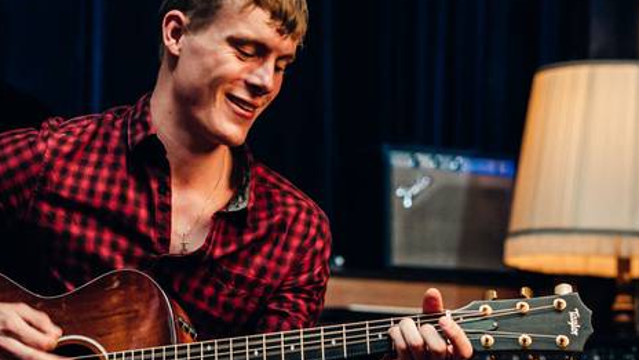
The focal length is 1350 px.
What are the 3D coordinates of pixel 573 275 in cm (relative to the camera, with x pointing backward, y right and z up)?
(-401, 76, -28)

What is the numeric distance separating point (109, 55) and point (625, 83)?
157 centimetres

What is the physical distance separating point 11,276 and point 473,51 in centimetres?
240

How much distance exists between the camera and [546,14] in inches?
180

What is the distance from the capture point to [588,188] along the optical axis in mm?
3596

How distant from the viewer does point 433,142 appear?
14.9 feet

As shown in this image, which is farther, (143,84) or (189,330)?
(143,84)

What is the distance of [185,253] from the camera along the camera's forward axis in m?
2.27

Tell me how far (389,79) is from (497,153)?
465 mm

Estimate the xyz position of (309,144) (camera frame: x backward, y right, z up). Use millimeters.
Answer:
(-4385, -34, 117)

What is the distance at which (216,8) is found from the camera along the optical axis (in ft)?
7.53

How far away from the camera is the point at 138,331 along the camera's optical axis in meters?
2.11

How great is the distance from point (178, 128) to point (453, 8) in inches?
95.3

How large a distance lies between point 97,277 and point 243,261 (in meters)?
0.26

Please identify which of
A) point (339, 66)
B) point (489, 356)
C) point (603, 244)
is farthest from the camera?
point (339, 66)

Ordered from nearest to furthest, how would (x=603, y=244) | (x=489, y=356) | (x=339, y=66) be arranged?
(x=489, y=356)
(x=603, y=244)
(x=339, y=66)

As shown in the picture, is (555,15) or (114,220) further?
(555,15)

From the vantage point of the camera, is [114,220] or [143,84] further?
[143,84]

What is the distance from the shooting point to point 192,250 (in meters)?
2.28

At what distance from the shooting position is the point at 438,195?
12.7ft

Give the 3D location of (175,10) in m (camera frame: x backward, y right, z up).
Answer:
(-2.35, -0.25, 0.30)

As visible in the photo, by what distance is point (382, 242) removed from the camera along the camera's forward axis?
3776 millimetres

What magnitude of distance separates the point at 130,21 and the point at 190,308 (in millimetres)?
2092
